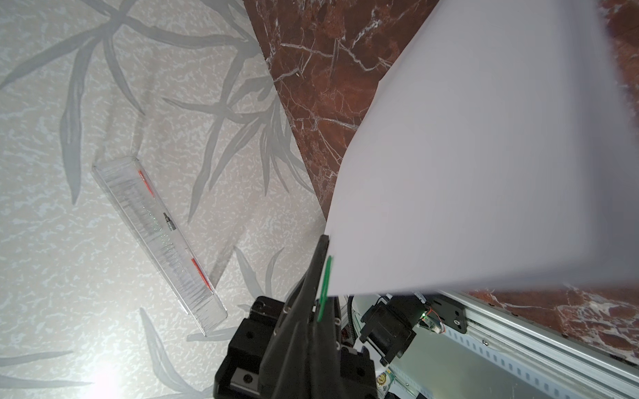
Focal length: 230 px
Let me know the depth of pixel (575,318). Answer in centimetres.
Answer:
30.4 cm
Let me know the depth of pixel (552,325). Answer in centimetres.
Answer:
33.1 cm
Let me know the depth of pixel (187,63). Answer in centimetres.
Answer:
48.6 cm
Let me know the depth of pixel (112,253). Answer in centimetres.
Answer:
45.2 cm
